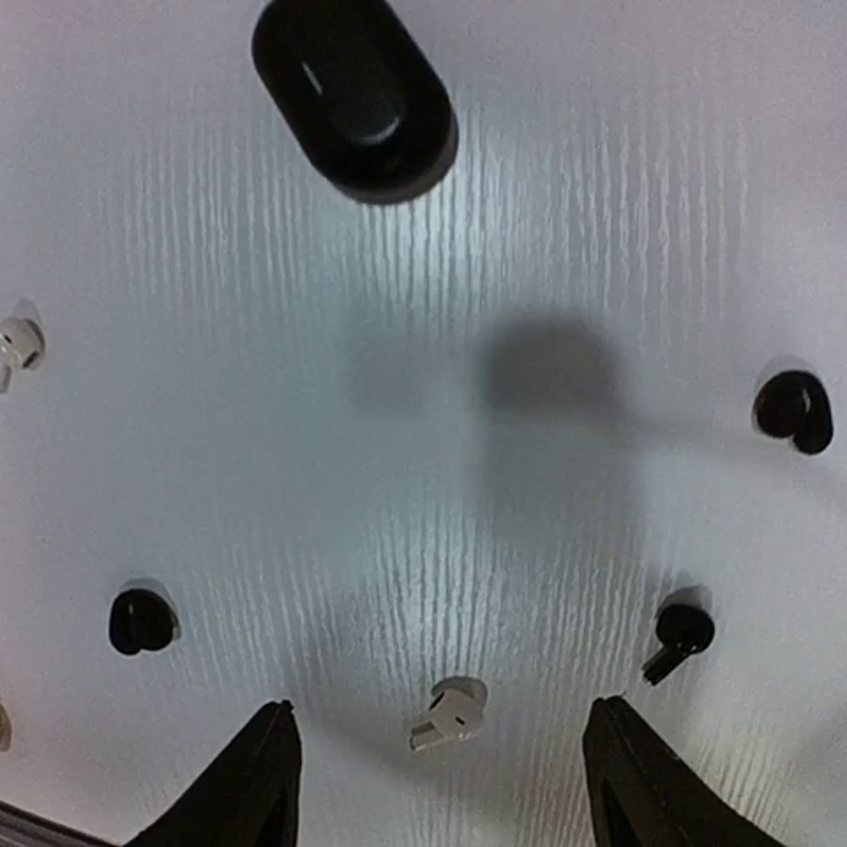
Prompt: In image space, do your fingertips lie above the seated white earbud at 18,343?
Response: No.

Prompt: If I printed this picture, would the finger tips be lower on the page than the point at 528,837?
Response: No.

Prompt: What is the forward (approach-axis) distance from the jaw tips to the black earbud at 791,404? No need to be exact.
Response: Approximately 8 cm.

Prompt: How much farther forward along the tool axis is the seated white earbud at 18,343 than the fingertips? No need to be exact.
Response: Approximately 10 cm.

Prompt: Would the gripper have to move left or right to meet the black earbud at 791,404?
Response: Right.

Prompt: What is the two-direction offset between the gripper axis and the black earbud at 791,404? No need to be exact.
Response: Right by 10 cm, then up by 3 cm.

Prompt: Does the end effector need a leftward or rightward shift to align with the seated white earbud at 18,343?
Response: Left.

